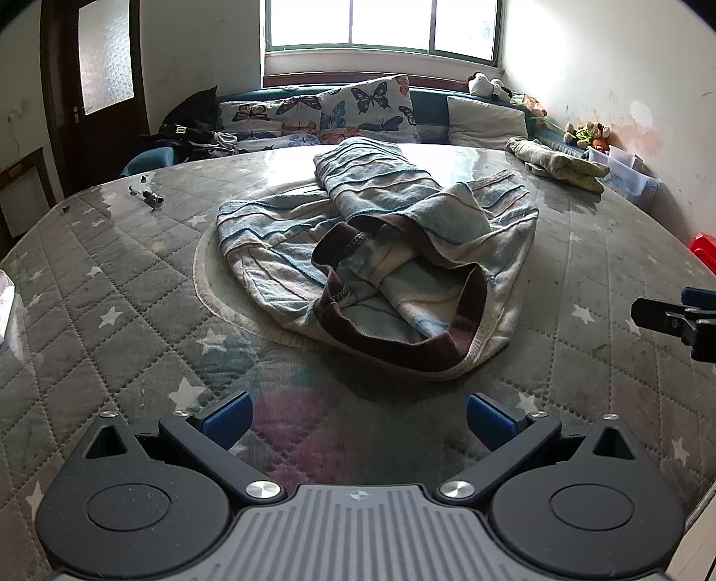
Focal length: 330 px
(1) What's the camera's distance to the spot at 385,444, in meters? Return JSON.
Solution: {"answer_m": 0.157}
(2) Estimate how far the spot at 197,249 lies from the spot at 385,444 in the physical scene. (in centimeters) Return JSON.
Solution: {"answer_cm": 25.0}
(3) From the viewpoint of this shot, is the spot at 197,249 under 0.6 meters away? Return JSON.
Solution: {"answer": true}
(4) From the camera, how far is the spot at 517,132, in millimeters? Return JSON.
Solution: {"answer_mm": 1821}
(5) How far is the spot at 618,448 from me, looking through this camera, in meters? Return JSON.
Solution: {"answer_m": 0.067}
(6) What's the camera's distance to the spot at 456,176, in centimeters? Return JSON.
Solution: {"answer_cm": 46.3}
